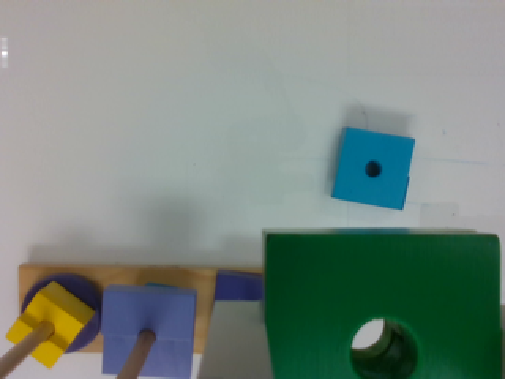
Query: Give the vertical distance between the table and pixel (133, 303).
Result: approximately 9.1 centimetres
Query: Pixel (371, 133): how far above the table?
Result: approximately 2.5 centimetres
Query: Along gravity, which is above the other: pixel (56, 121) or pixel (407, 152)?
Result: pixel (407, 152)
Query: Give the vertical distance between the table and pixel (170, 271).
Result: approximately 1.8 centimetres
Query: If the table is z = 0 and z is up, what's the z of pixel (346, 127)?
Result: approximately 2.5 centimetres
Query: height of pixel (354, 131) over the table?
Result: approximately 2.5 centimetres
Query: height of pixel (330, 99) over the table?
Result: approximately 0.0 centimetres
